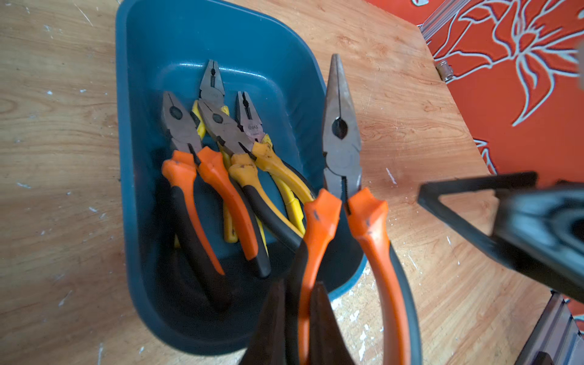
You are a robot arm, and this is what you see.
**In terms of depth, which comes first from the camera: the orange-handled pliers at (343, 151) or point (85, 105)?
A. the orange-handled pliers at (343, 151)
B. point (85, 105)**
A.

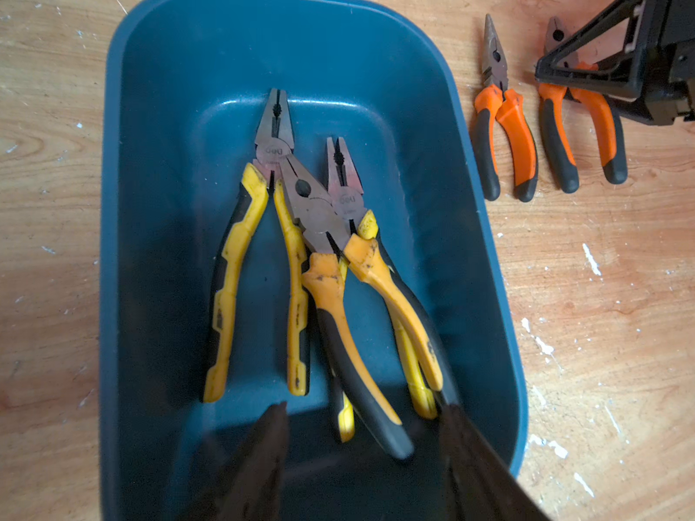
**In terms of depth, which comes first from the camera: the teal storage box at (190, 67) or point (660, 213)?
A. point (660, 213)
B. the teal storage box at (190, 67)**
B.

